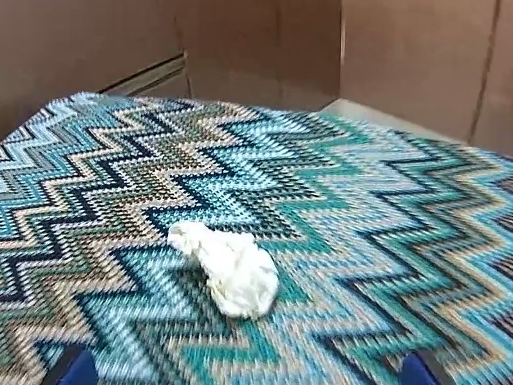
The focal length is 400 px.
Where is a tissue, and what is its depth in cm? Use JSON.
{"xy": [241, 272], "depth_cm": 22.6}
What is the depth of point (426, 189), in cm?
29.2
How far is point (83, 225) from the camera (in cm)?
29.5
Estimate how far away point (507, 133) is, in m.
0.892
